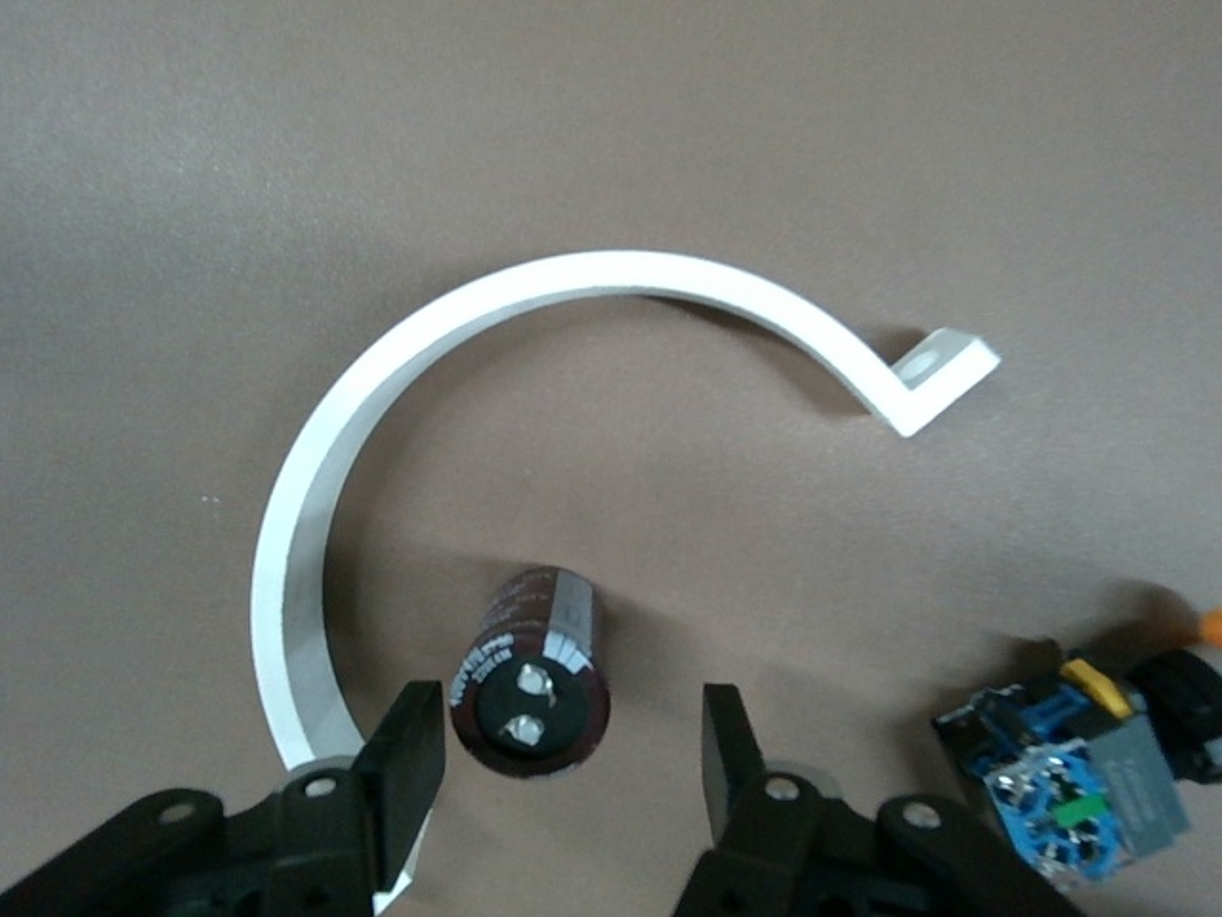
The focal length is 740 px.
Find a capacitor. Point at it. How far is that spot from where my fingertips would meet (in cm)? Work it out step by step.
Where the fingertips would meet: pixel (570, 746), depth ≈ 16.4 cm
Capacitor: pixel (527, 692), depth ≈ 13.4 cm
Ahead = object depth - fingertip depth = 13.4 - 16.4 = -3.0 cm
Right of the fingertips ≈ -0.6 cm
Down from the fingertips ≈ -2.1 cm
Distance = sqrt(ahead^2 + right^2 + down^2) = sqrt((-3.0)^2 + (-0.6)^2 + (-2.1)^2) = 3.7 cm
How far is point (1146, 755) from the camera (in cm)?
16.3
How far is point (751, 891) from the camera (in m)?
0.085
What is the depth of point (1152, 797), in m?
0.164
